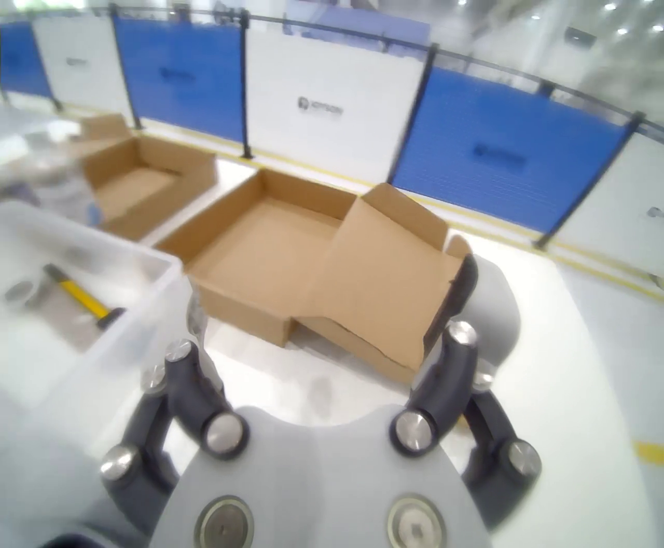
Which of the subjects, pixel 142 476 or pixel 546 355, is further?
pixel 546 355

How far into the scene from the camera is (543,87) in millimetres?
1565

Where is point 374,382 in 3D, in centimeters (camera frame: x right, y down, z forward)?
(6.0, 14.7, 30.7)

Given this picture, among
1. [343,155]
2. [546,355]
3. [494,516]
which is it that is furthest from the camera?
[343,155]

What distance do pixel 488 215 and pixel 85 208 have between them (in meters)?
2.679

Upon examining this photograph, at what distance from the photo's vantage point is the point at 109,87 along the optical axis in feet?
8.093

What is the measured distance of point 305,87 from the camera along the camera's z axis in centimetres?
203.2

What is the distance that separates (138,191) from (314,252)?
398 millimetres

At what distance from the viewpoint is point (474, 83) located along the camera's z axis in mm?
1670

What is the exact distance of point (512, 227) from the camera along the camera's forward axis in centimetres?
224.5

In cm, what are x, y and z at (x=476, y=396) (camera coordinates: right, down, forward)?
(5.0, 4.4, 8.1)

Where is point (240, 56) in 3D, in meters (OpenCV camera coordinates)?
(-0.720, -1.757, 2.029)

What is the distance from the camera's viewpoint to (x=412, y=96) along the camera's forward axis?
6.042 feet

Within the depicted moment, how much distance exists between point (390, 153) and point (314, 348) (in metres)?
2.187

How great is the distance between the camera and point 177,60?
2185 millimetres

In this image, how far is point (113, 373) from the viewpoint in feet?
0.726

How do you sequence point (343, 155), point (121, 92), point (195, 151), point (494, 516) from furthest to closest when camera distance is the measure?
point (121, 92), point (343, 155), point (195, 151), point (494, 516)

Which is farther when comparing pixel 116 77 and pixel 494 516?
pixel 116 77

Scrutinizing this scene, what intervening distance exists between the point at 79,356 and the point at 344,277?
332 mm

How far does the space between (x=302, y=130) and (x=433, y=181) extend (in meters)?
1.274

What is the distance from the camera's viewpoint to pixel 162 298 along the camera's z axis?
250mm

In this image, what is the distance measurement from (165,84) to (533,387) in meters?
3.390

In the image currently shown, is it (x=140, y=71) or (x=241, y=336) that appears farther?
(x=140, y=71)
